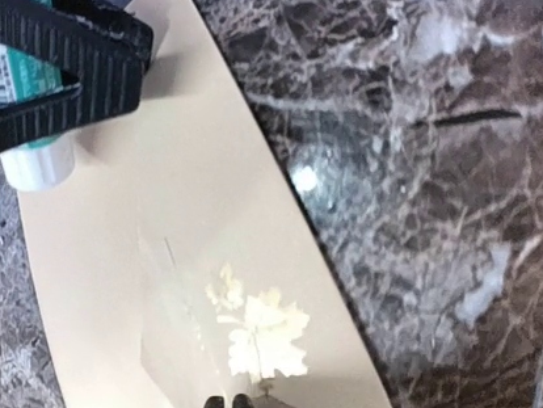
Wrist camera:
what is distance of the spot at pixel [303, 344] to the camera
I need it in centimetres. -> The depth is 9.3 cm.
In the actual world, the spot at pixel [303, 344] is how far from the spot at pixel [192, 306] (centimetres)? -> Approximately 3.2 cm.
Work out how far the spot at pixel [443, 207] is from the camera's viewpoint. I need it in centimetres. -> Maybe 8.1 cm.
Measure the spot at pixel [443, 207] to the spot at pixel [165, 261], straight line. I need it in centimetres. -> approx 7.2 cm
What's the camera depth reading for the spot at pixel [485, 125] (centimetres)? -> It's roughly 7.7 cm from the lens.
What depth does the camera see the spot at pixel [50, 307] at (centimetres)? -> Depth: 14.8 cm.
